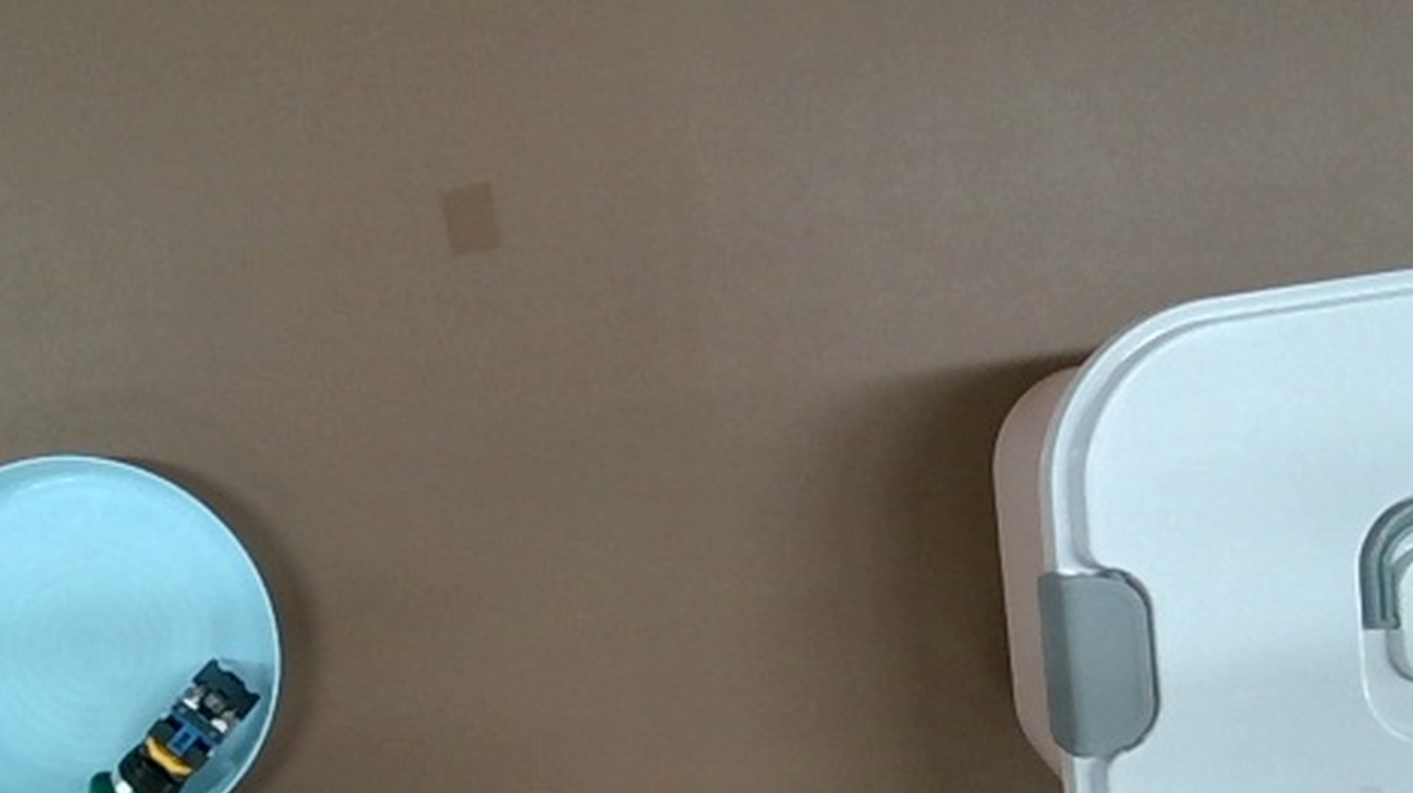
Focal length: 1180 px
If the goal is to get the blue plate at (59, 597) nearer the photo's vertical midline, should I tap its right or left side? left
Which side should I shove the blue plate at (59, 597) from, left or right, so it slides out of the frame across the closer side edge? right
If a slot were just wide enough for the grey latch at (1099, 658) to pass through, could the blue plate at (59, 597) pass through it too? no
